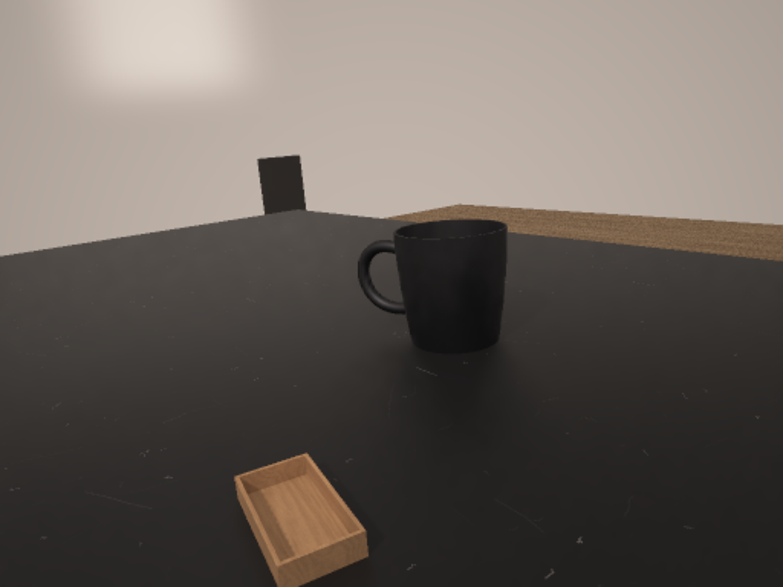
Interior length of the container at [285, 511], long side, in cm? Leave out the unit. 6
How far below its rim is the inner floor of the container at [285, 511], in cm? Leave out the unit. 1
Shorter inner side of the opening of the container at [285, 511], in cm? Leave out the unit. 3
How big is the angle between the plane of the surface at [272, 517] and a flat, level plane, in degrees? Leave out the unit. 0
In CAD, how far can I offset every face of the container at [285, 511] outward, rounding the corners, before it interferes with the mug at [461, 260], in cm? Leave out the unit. 16
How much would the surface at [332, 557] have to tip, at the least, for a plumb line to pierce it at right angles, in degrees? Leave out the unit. 90
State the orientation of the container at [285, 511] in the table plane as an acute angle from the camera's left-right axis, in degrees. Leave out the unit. 62
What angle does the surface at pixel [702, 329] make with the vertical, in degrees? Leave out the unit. 90
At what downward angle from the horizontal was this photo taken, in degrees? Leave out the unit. 15
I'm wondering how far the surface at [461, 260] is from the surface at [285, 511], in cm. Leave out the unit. 20
